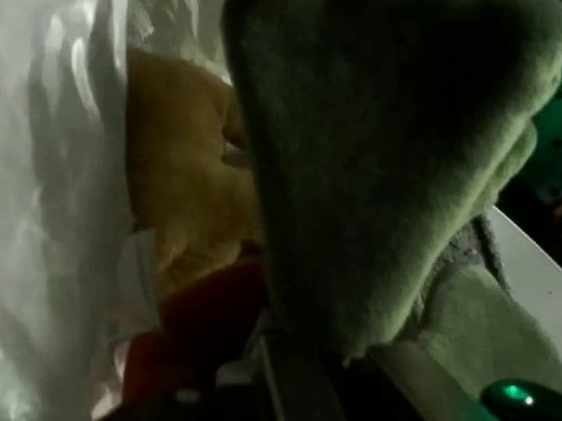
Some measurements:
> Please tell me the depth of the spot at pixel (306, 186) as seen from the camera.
140 mm
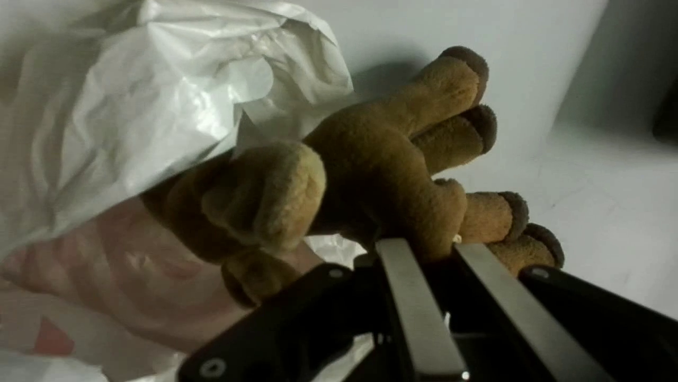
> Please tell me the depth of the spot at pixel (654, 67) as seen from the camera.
211 mm
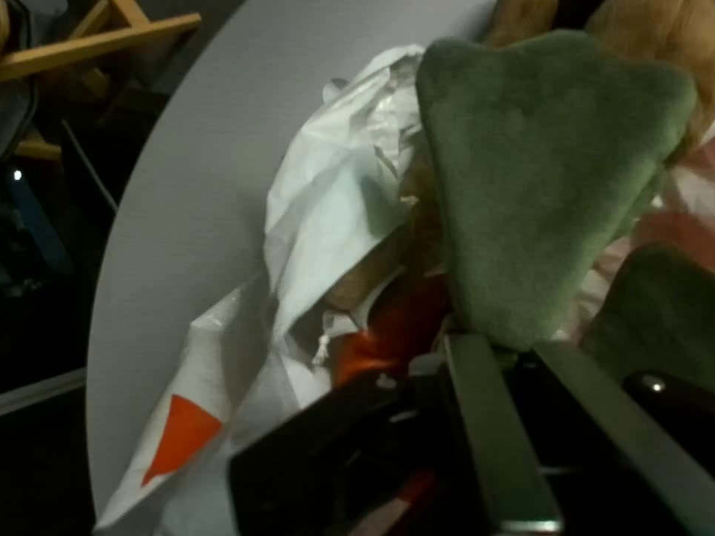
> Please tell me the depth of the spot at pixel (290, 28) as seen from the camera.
369 mm
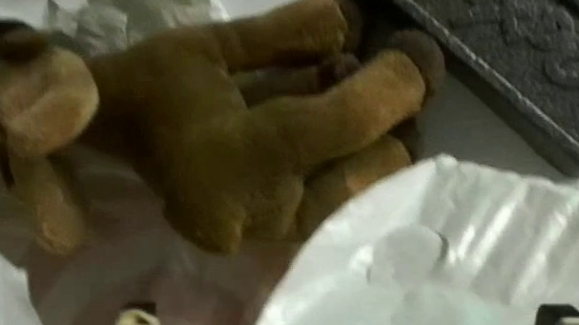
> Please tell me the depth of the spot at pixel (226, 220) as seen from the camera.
226 mm
